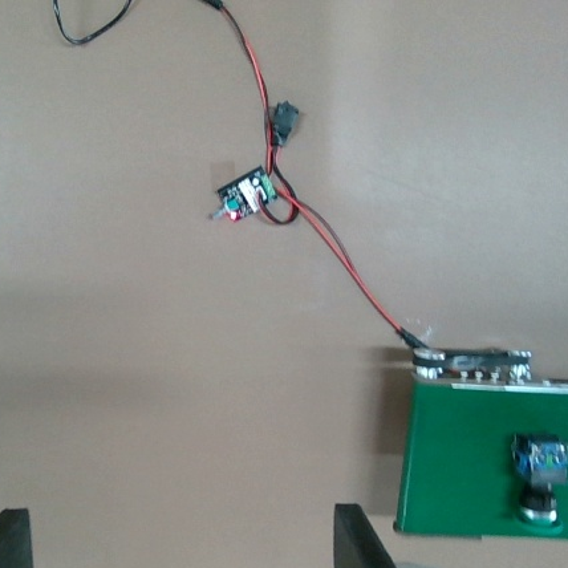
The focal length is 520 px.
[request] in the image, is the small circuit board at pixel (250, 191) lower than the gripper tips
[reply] no
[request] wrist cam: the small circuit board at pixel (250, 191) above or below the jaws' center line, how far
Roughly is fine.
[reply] up 16 centimeters
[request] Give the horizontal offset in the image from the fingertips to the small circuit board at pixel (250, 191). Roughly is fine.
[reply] right 4 centimeters
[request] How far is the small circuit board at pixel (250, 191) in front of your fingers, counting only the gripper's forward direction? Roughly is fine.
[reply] 34 centimeters
